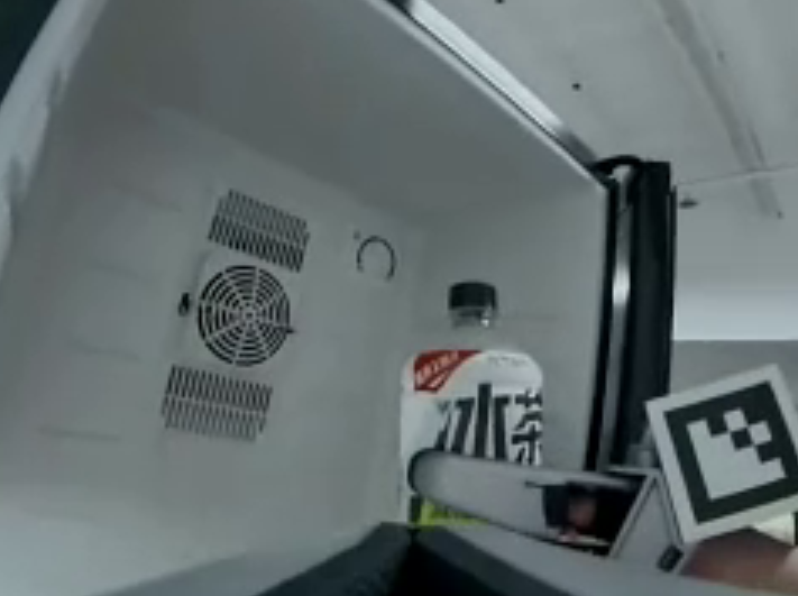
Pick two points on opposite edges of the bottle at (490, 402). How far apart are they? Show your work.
Physical span: about 7.3 cm
Opposite edges: (402, 402), (540, 402)
Apparent span = 540 - 402 = 138 px
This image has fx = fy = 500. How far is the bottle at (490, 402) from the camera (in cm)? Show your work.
Distance from the camera = focal length * physical span / apparent span = 500 * 7.3 / 138 = 26.4 cm
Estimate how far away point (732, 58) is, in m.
2.85
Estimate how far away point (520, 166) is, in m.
0.39
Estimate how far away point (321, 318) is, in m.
0.46
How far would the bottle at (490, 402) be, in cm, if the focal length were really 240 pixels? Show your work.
Distance from the camera = focal length * physical span / apparent span = 240 * 7.3 / 138 = 12.7 cm
